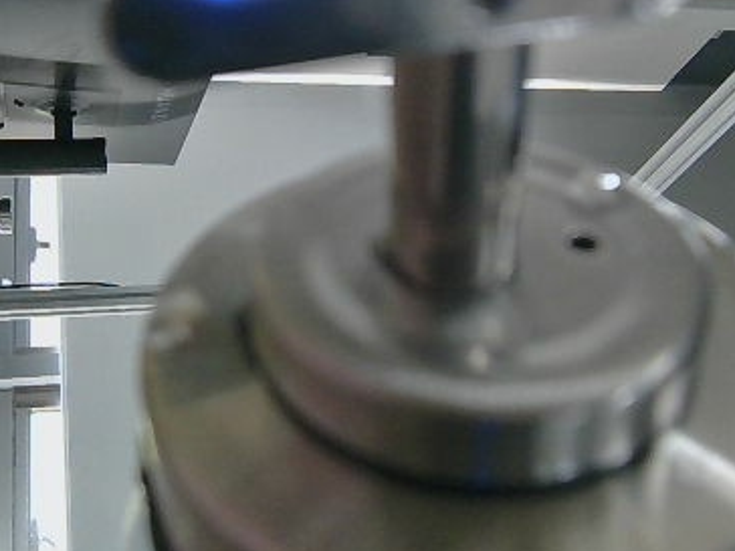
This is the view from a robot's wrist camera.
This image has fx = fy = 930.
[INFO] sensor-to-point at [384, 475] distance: 4.8 in.
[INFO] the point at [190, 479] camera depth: 4.9 in.
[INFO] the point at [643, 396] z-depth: 4.8 in.
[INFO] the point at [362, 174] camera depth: 6.0 in.
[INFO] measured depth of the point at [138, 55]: 3.7 in.
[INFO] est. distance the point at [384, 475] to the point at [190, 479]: 1.0 in.
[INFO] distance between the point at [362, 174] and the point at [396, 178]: 1.1 in.
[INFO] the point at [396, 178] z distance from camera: 4.9 in.
